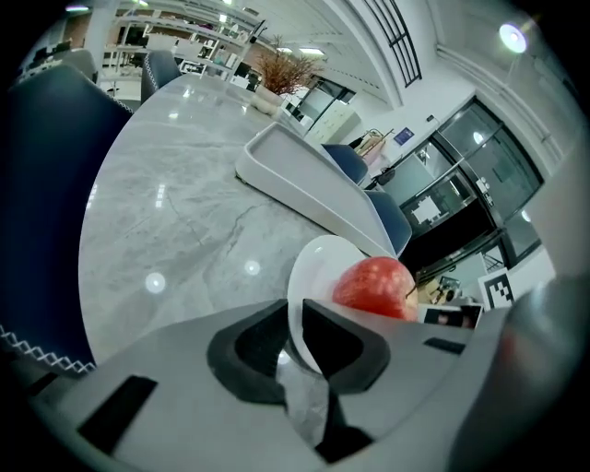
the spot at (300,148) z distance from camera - 33 cm.
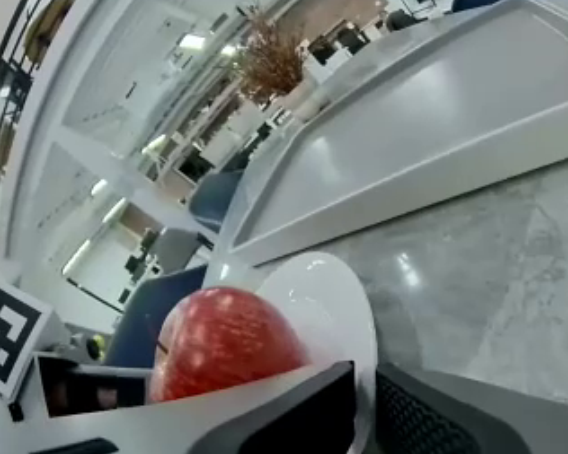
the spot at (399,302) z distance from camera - 14 cm.
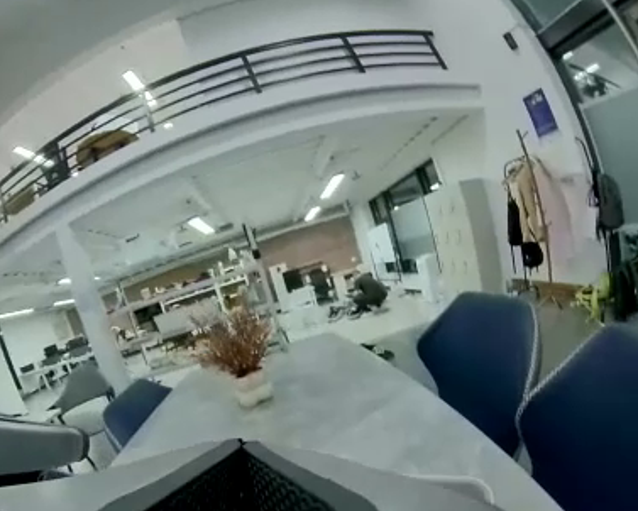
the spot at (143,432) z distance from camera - 43 cm.
